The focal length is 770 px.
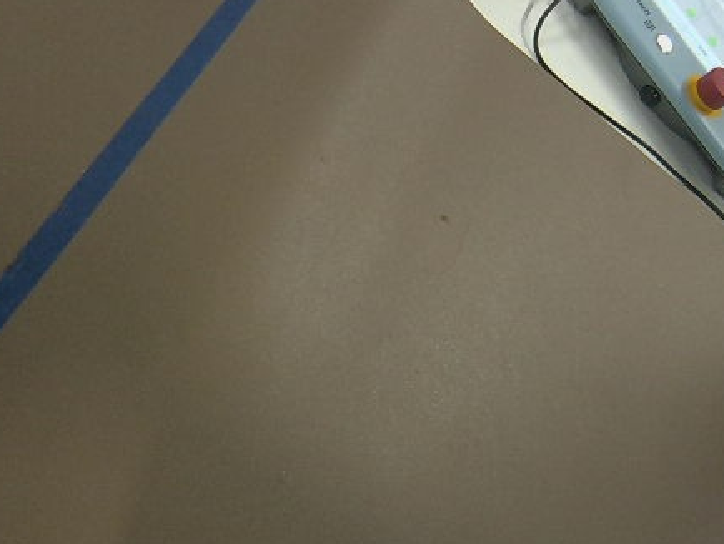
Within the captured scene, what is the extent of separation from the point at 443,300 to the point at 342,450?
8.0 cm

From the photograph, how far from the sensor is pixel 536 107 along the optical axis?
0.387 metres

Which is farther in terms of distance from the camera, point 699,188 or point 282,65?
point 699,188

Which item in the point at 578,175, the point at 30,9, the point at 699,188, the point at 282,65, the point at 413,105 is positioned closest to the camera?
the point at 30,9

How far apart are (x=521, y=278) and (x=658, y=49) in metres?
0.338

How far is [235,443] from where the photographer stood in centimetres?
25.3

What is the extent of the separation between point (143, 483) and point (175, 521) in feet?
0.051

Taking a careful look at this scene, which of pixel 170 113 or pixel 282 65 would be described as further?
pixel 282 65

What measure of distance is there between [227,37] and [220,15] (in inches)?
0.40

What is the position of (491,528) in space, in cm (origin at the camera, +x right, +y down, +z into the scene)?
(4.9, 9.7, 29.1)

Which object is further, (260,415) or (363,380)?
(363,380)

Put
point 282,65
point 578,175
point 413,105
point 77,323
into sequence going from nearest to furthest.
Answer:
point 77,323 → point 282,65 → point 413,105 → point 578,175

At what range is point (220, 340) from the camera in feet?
0.862

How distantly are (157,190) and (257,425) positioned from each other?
0.293 ft

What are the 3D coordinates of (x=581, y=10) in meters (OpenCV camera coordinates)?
(0.169, -0.202, 0.615)

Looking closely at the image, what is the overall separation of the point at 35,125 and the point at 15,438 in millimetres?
105

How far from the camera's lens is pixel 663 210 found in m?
0.408

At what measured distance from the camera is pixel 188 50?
0.298m

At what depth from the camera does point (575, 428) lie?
1.076 ft

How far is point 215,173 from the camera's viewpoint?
285 mm

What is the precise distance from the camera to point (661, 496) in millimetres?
339

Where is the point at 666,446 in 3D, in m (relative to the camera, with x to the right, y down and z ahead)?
(0.136, 0.078, 0.351)

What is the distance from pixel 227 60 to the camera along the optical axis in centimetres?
30.5
